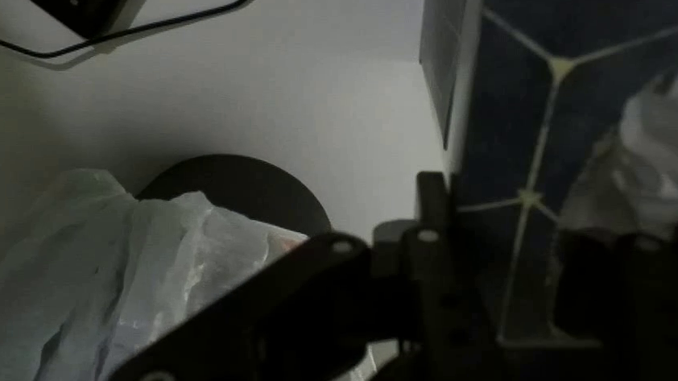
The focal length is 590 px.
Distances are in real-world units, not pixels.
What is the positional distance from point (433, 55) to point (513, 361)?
10.84 inches

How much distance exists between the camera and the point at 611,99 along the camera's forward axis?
0.387 feet

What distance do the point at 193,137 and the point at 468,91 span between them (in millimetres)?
358

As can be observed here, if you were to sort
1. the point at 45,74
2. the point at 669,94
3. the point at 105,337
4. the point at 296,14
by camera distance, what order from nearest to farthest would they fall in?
the point at 669,94 → the point at 105,337 → the point at 296,14 → the point at 45,74

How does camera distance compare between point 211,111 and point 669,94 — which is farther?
point 211,111

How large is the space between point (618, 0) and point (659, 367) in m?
0.065

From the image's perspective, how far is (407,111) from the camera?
0.433 metres

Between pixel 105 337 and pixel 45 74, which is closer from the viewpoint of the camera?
pixel 105 337

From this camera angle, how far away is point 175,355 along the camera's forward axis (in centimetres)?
9.3

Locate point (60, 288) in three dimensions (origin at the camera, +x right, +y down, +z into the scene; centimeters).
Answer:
(-10.7, 3.7, 22.8)

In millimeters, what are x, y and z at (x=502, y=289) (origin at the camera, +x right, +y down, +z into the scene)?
(35, 21, 130)

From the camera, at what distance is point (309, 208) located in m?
0.444

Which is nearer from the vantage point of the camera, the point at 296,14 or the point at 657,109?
the point at 657,109

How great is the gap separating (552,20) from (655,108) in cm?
2.8

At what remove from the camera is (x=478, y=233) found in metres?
0.139

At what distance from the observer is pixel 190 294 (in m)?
0.220

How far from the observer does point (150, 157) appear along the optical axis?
18.12 inches

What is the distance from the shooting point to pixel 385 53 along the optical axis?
409 millimetres

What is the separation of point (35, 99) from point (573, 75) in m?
0.423

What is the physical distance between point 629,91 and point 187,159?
15.18 inches

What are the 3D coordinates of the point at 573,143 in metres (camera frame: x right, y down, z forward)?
(0.049, -0.010, 0.123)

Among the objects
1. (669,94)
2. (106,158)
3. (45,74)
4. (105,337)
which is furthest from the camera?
(106,158)

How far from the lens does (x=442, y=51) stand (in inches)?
12.35
